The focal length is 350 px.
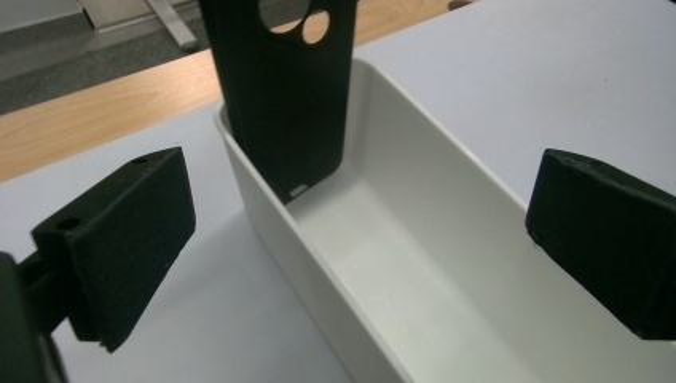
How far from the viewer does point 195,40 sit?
134.8cm

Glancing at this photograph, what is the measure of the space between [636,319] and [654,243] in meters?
0.016

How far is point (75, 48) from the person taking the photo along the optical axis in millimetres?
1303

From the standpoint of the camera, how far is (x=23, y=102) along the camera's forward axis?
1.139m

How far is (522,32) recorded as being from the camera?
411 millimetres

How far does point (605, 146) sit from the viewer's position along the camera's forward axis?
0.318m

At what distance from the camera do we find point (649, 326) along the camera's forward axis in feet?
0.210

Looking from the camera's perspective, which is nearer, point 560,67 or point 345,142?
point 345,142

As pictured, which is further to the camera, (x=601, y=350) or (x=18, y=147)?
(x=18, y=147)

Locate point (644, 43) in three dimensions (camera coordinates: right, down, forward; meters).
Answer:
(0.374, -0.180, 0.420)

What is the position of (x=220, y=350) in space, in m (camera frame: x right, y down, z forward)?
(-0.066, 0.089, 0.195)

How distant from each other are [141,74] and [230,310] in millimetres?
268

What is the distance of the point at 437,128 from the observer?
17.9 centimetres

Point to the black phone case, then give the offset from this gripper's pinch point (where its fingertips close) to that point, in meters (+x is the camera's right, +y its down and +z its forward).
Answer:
(281,88), offset (-0.034, -0.048, 0.069)

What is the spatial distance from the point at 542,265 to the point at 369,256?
104 mm

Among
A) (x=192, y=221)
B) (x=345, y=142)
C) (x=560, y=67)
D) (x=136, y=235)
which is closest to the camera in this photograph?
(x=136, y=235)

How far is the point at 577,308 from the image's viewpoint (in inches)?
6.13

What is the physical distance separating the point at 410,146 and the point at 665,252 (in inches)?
5.88
